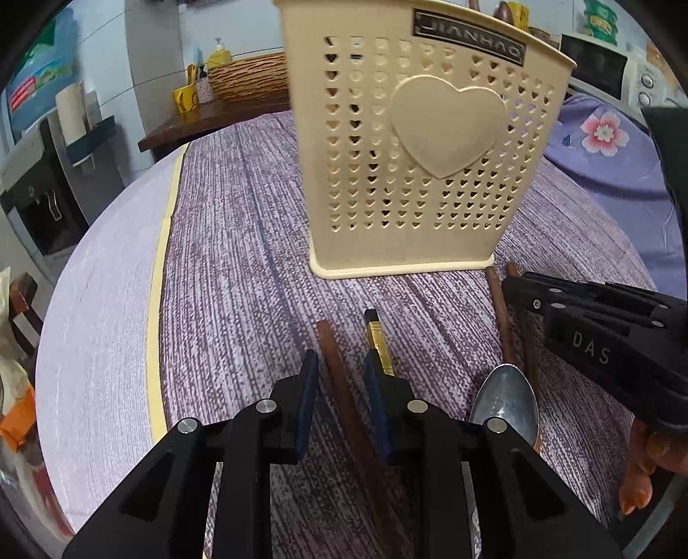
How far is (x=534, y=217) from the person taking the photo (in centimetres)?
21.7

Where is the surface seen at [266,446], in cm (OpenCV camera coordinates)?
(-2.1, 4.4, 6.2)

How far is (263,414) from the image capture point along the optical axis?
0.072 m

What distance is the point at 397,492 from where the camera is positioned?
0.291 ft

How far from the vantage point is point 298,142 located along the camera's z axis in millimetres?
99

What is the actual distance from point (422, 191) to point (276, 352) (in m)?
0.112

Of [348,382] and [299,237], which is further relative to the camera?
[299,237]

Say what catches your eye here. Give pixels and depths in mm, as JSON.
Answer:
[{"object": "brown chopstick", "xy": [333, 357], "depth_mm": 130}, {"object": "gold-banded dark chopstick", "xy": [379, 340], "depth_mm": 133}, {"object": "cream holder", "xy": [413, 155], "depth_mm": 103}, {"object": "steel spoon", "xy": [505, 404], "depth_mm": 97}]

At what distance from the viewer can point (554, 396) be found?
4.29 inches

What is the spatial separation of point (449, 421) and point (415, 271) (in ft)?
0.365

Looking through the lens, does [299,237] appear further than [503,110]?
Yes

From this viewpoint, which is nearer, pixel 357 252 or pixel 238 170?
pixel 357 252

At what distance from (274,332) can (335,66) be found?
0.131 metres

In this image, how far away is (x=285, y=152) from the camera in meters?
0.291

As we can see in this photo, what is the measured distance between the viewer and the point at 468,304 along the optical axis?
152 mm

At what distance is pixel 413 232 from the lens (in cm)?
14.3

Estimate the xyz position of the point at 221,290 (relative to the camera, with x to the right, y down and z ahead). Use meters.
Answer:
(-0.079, 0.001, 0.158)

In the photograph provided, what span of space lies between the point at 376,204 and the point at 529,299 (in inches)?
3.84
